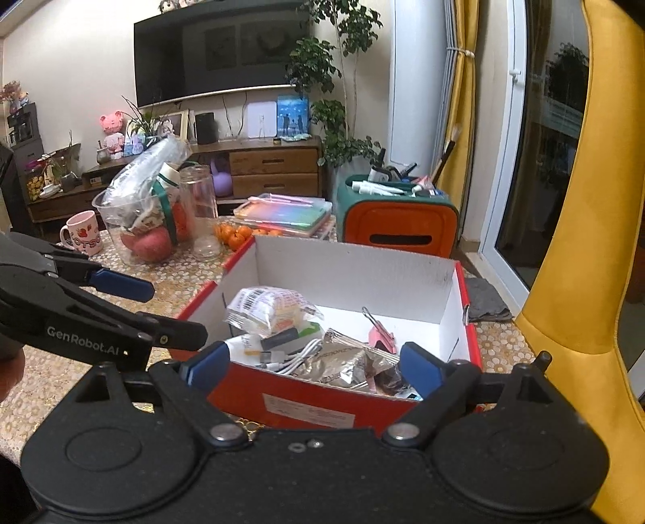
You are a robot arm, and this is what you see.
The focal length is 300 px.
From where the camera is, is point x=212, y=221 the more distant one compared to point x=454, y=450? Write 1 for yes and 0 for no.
1
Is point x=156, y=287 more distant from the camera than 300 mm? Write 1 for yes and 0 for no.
1
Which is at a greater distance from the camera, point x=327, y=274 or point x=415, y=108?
Ranking point x=327, y=274 and point x=415, y=108 by depth, the farther comes out as point x=415, y=108.
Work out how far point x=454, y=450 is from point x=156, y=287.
Going straight from point x=454, y=450 to point x=156, y=287 covers 539 mm.
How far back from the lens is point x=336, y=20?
Seen from the camera, point x=336, y=20 lies at a depth of 1251 mm.
